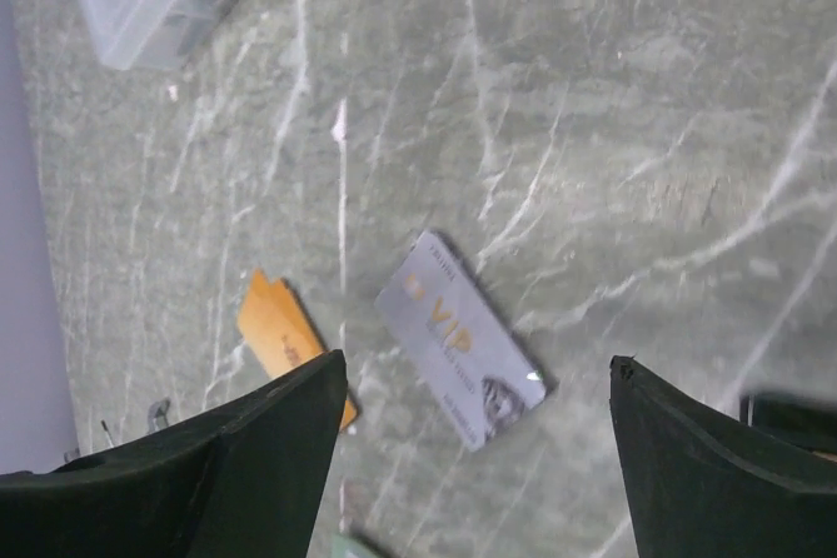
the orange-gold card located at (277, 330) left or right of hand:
left
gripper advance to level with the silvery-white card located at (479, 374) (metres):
0.043
